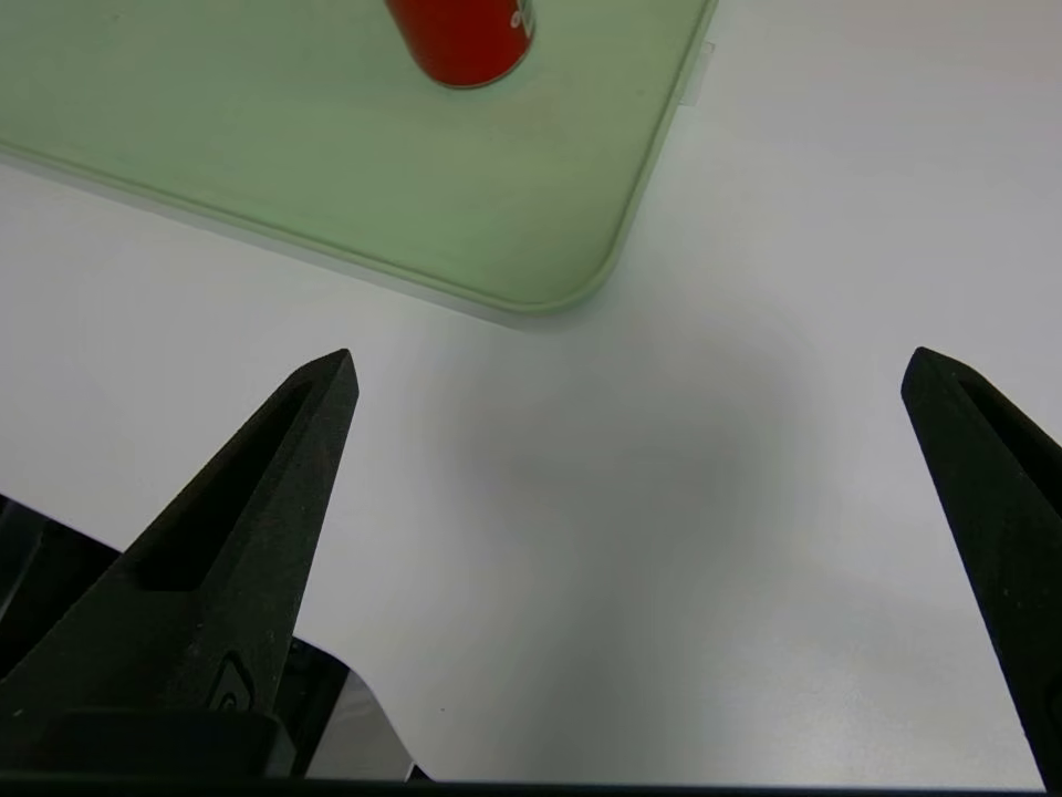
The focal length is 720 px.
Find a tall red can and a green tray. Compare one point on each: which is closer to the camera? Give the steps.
Tall red can: pixel (464, 34), depth ≈ 27.8 cm
Green tray: pixel (252, 109), depth ≈ 32.8 cm
Depths: 27.8 < 32.8
Closer to the camera: tall red can
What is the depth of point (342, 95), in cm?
32.1
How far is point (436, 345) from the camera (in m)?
0.289
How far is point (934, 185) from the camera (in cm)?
26.8
